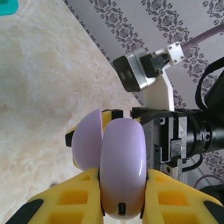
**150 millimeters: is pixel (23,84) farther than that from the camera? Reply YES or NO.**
YES.

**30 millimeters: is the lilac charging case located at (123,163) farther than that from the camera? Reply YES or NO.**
YES.

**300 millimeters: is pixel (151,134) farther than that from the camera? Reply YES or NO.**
NO.

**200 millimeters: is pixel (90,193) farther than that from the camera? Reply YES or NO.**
NO.

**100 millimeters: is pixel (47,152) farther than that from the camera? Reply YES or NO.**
YES.

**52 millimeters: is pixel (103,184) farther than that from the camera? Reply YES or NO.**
YES.

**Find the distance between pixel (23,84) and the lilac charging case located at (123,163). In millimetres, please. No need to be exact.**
308 millimeters.

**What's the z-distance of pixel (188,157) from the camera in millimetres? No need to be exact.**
201 millimeters.

